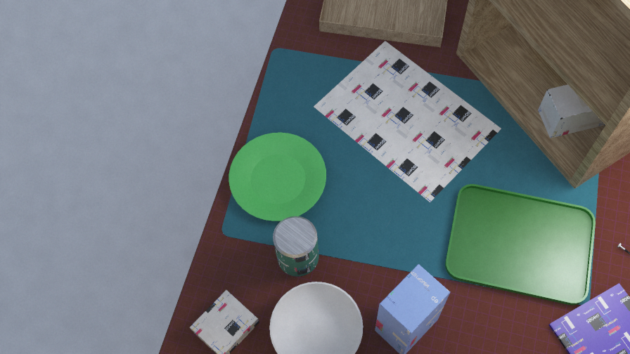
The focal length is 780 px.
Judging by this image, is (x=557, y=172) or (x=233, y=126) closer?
(x=557, y=172)

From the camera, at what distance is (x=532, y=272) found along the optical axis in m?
1.361

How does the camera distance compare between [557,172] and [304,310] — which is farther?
[557,172]

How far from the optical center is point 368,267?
137.9cm

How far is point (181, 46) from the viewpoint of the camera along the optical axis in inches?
99.04

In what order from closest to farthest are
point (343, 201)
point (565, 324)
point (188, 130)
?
point (565, 324) → point (343, 201) → point (188, 130)

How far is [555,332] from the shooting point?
4.308ft

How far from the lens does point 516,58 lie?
5.028ft

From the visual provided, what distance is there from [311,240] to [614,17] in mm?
631

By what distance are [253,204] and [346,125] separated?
0.243m

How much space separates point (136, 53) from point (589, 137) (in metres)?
1.554

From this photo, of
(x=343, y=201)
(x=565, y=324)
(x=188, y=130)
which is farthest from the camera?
(x=188, y=130)

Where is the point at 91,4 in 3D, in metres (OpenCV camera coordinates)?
(-0.746, -0.577, 2.597)

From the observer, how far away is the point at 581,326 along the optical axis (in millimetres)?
1315

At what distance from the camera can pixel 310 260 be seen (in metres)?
1.319

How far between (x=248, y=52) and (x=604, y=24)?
4.582ft

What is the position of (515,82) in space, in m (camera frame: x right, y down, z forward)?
(0.390, -0.184, 1.510)

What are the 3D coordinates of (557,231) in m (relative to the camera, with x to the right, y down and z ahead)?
(0.434, 0.098, 1.392)

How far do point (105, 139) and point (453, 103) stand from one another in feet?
4.135

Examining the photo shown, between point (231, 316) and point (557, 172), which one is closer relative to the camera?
point (231, 316)

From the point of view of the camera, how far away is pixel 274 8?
2.568 m

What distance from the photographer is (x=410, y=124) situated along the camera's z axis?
149.5cm

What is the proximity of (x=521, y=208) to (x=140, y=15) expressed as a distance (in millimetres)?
1614
